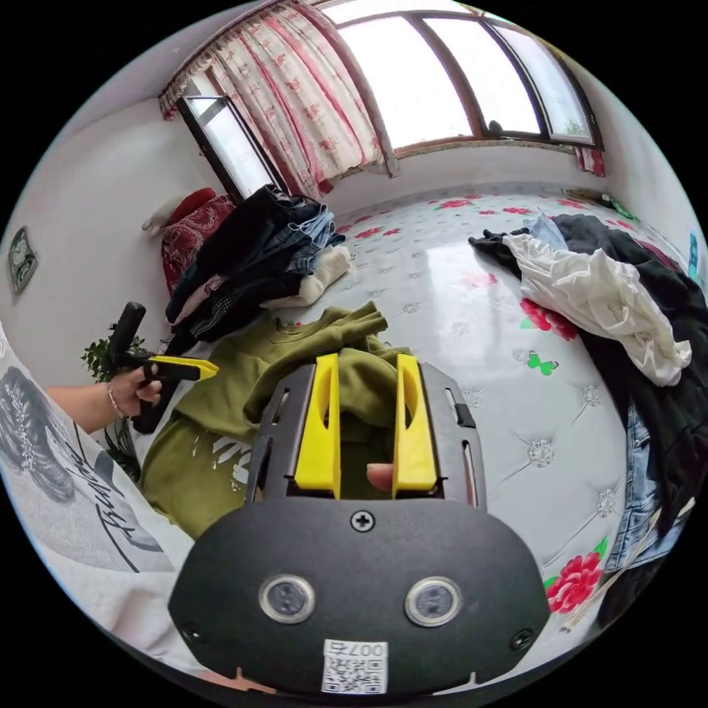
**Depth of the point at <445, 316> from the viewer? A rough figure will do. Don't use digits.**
eighteen inches

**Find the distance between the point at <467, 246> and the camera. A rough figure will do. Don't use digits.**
twenty-six inches

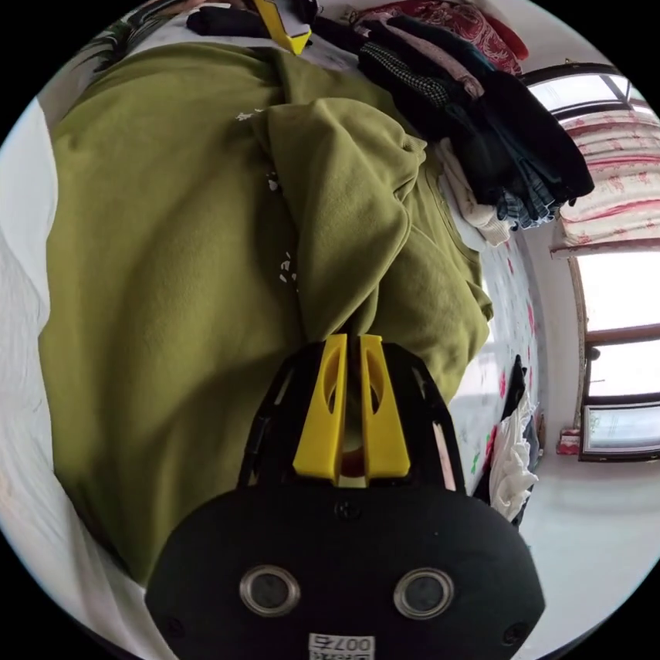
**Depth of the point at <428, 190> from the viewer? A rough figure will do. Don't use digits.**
sixteen inches

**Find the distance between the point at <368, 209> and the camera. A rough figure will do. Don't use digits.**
eight inches

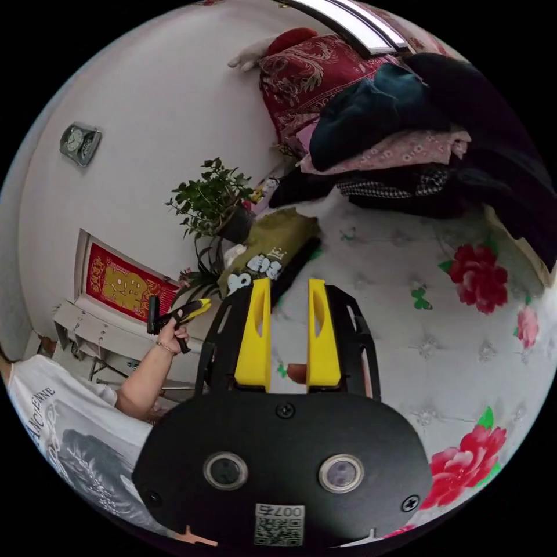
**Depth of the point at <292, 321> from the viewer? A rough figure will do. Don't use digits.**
twenty inches

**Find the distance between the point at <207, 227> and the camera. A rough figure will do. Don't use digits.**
thirty-four inches

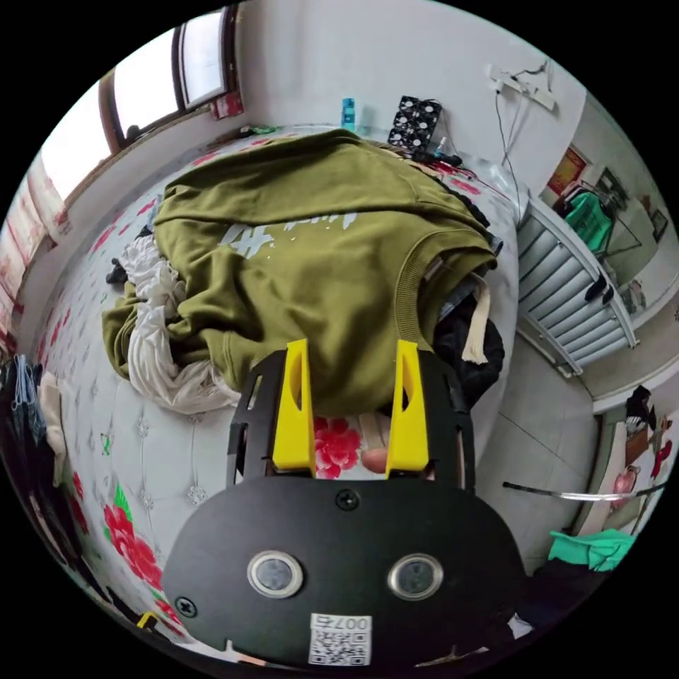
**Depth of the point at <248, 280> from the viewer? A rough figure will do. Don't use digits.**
twelve inches

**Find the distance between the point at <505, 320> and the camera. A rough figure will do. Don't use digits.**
fifteen inches

